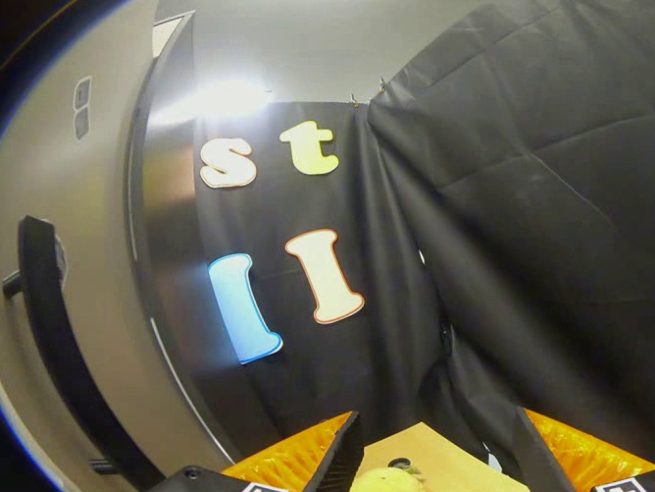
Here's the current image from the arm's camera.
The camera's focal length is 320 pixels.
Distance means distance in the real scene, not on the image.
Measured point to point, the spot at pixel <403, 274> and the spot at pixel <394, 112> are 697 millimetres apart.
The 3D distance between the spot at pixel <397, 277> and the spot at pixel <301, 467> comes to 963 millimetres.
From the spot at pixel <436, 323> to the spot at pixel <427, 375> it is 202 millimetres.
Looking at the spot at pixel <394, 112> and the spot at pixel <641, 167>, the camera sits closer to the spot at pixel <641, 167>.
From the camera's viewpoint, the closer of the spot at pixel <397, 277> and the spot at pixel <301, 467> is the spot at pixel <301, 467>.
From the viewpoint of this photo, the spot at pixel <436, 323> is 944 millimetres away.
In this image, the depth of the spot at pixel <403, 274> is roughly 1016 millimetres.
